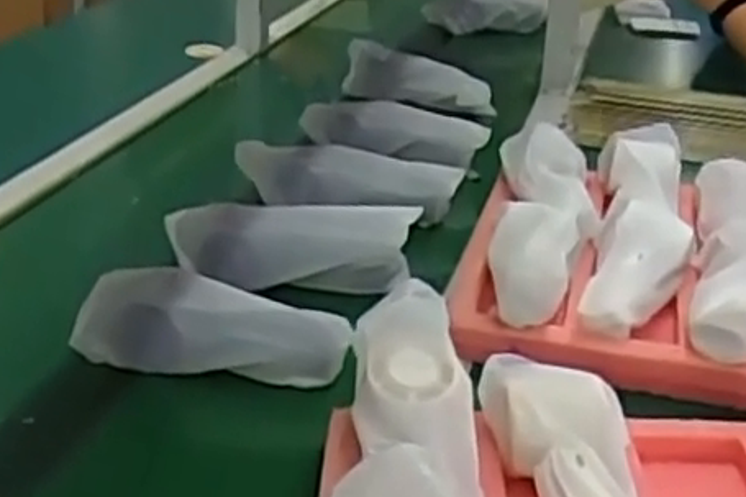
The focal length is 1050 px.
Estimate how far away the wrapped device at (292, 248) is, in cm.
83.5
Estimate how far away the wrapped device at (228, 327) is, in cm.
72.7
